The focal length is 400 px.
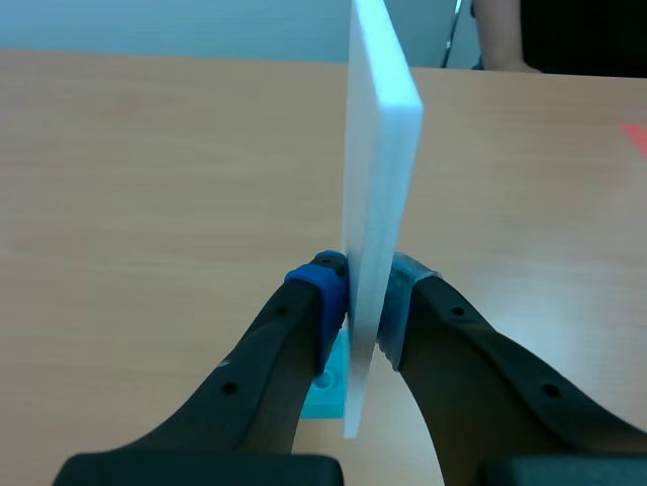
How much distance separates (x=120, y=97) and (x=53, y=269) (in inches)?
7.83

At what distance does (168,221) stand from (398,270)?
220 millimetres

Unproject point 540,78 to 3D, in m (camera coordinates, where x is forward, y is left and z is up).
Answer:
(0.431, -0.234, 0.189)

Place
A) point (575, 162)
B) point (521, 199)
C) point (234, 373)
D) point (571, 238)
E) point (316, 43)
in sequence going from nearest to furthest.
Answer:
point (234, 373) < point (571, 238) < point (521, 199) < point (575, 162) < point (316, 43)

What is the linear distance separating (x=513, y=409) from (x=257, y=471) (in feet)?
0.143

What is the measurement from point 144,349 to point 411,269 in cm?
17.7

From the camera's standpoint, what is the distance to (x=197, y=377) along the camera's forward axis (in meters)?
0.210

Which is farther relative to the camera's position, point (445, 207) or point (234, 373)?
point (445, 207)

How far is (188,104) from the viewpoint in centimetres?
36.7

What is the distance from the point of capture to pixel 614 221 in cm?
29.7

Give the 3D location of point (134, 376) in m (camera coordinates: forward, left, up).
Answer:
(0.210, 0.102, -0.066)

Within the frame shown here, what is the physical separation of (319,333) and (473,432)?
44 millimetres

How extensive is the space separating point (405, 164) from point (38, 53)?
51.4 centimetres

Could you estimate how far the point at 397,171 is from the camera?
0.203ft

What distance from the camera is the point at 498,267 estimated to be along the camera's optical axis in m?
0.264

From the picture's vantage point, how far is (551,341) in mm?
232

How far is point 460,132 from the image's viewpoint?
0.359 metres

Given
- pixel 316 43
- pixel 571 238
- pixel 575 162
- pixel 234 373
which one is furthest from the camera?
pixel 316 43

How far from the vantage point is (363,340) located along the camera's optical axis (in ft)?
0.334

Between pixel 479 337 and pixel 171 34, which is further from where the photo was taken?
pixel 171 34

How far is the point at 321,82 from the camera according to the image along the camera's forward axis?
401 millimetres

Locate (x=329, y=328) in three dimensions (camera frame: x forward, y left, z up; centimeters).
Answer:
(10.9, -0.1, -2.1)

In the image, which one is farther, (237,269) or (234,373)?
(237,269)
